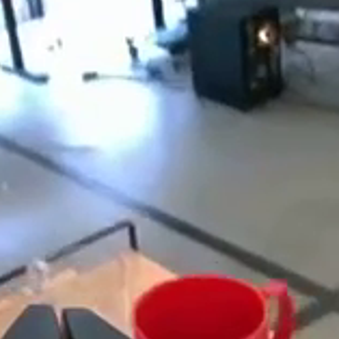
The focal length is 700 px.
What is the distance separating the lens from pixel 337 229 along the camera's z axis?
2.68 metres

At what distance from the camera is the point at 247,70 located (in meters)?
3.73

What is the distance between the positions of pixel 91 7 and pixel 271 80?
1.79 meters

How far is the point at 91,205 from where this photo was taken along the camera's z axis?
303.3 centimetres

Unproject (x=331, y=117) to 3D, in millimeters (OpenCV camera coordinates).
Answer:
(732, -237, 3584)

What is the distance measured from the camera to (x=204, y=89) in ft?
13.13

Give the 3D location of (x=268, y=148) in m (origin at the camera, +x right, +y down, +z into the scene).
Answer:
(0.424, -0.092, 3.369)

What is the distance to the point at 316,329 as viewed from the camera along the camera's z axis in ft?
7.17

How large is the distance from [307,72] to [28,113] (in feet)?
5.16

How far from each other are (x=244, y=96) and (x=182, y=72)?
0.75 metres

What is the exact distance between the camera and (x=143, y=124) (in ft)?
12.41

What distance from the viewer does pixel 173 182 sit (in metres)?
3.16

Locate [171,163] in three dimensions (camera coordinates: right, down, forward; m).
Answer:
(-0.007, -0.027, 3.344)

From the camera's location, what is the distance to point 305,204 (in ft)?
9.41

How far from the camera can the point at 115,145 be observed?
360.2 cm
